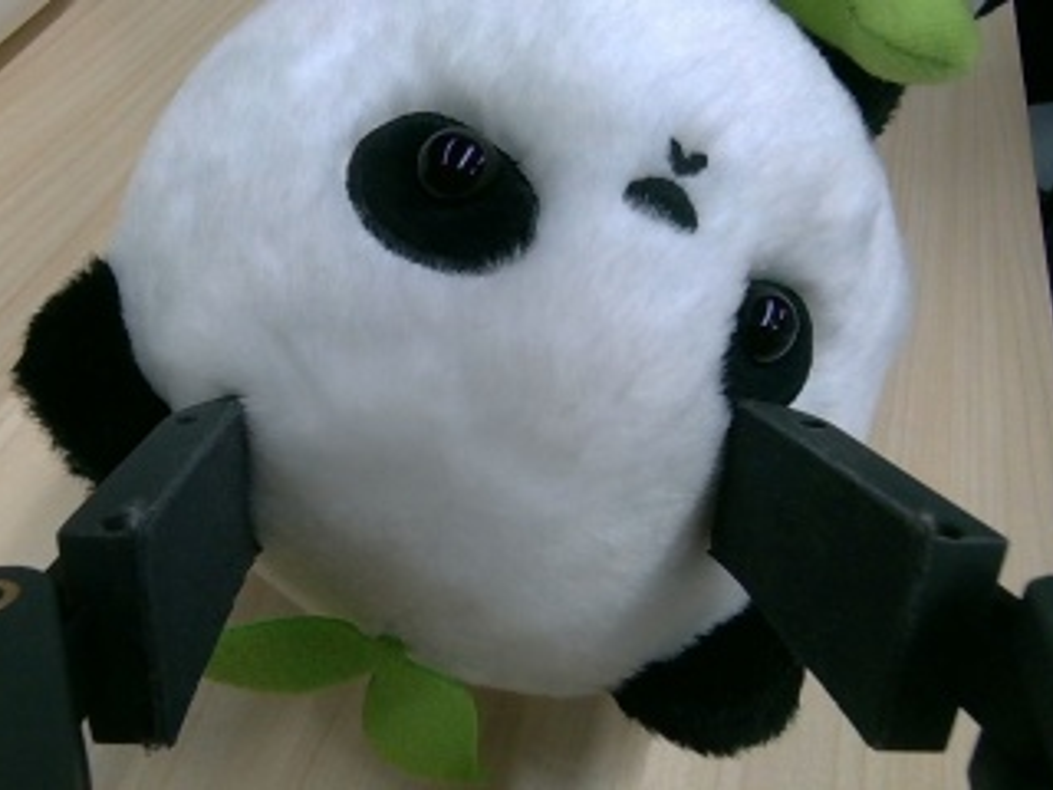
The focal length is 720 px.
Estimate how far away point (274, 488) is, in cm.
8.8
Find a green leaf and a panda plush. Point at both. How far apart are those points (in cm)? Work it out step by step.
Green leaf: pixel (294, 653), depth ≈ 10.1 cm
Panda plush: pixel (505, 232), depth ≈ 8.9 cm
Offset across the image ≈ 6.3 cm
Depth offset = 10.1 - 8.9 = 1.2 cm
Distance = sqrt(offset across the image^2 + depth offset^2) = sqrt(6.3^2 + 1.2^2) = 6.4 cm
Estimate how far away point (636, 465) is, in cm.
9.0
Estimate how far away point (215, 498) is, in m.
0.079
